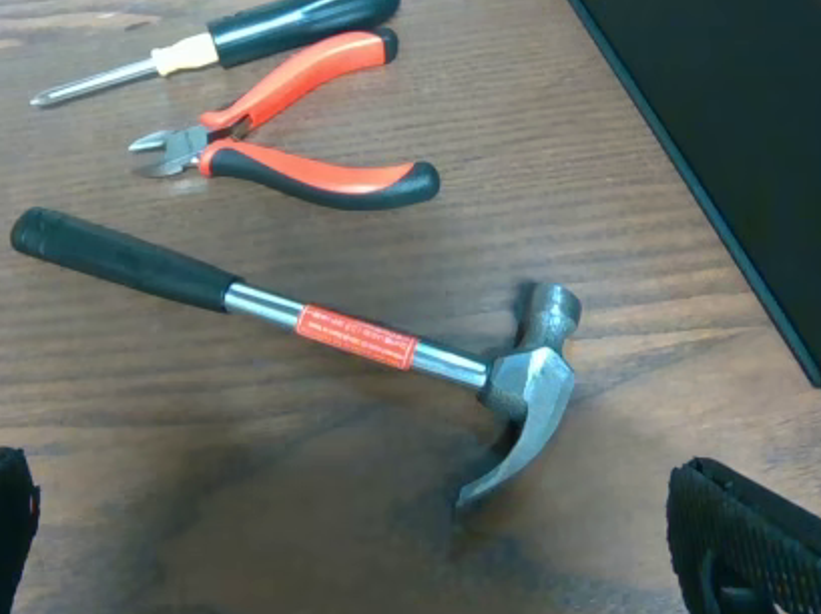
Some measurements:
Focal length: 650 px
**Question:** Which direction, as seen by the camera, would carry the screwdriver at (346,1) toward the red-handled pliers at (203,147) rather than away from it: right or left?
**Answer:** left

**Question:** Which way, right or left, would the screwdriver at (346,1) travel in the picture if someone kicked it straight at the hammer at (516,380)?
**Answer:** right

**Question:** If each half of the frame held a separate inventory, which half's inventory, right or left, would contain the red-handled pliers at (203,147)?
**Answer:** left

**Question:** Which edge of the hammer at (516,380), left or right as the camera sees it, should a person grab to hold it at the end nearest the gripper?
**Answer:** left

